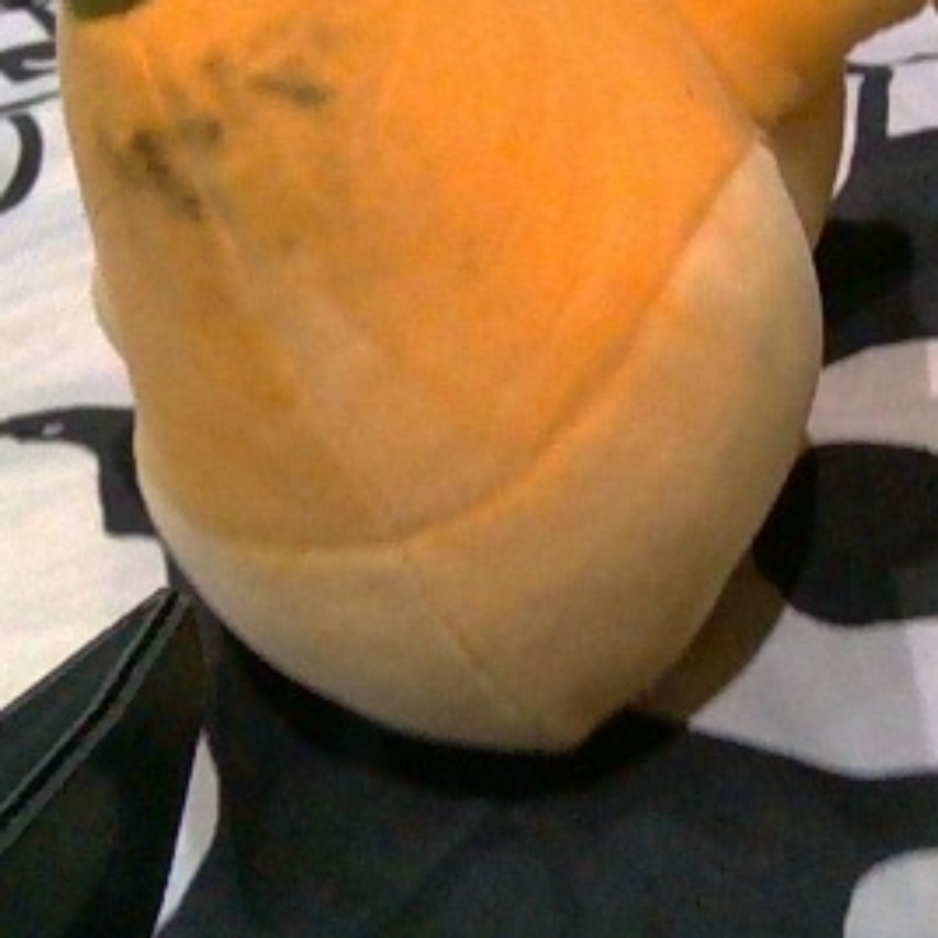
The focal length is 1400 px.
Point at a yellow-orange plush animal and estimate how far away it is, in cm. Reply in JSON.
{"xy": [456, 92], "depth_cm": 15.9}
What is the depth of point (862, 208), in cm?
35.4
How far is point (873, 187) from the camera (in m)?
0.37
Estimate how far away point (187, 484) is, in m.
0.16
